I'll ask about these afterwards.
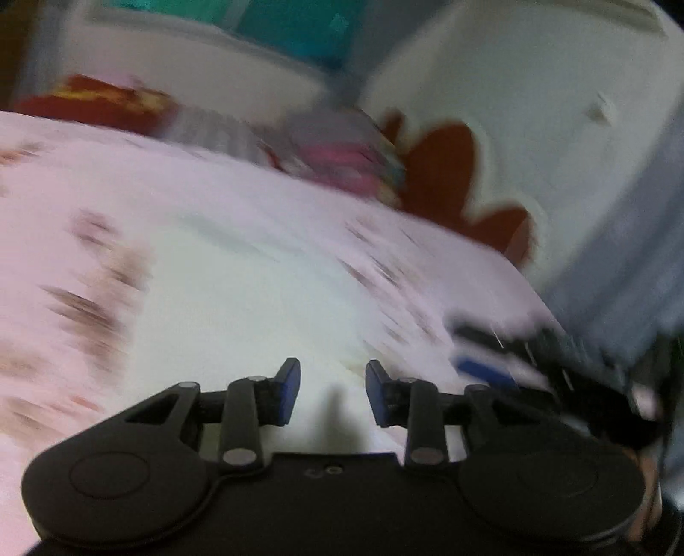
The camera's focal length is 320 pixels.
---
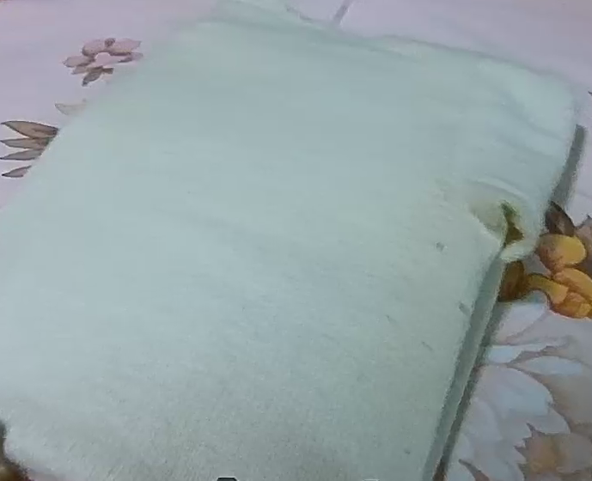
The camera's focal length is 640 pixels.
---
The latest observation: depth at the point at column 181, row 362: 17.0 cm
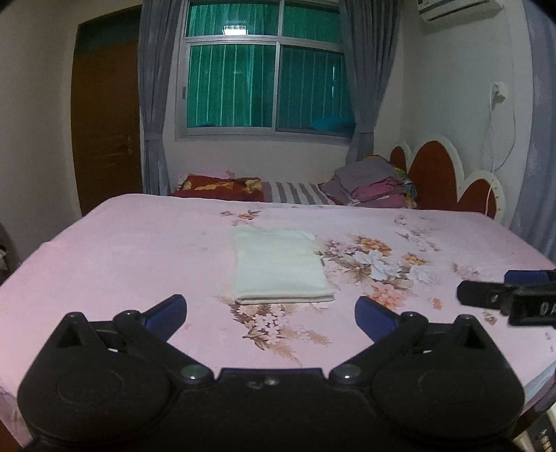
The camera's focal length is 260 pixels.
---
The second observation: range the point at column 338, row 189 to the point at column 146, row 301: 8.6 cm
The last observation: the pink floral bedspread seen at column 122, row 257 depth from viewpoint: 53.7 cm
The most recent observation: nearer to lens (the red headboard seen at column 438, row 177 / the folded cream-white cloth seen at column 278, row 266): The folded cream-white cloth
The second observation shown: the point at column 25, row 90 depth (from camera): 36.0 cm
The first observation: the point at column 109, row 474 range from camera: 4.3 cm
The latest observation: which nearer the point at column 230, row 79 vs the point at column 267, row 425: The point at column 267, row 425
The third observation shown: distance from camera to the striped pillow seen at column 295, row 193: 204.5 cm
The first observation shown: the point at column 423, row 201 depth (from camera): 144.4 cm
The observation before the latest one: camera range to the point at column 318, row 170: 24.3 cm
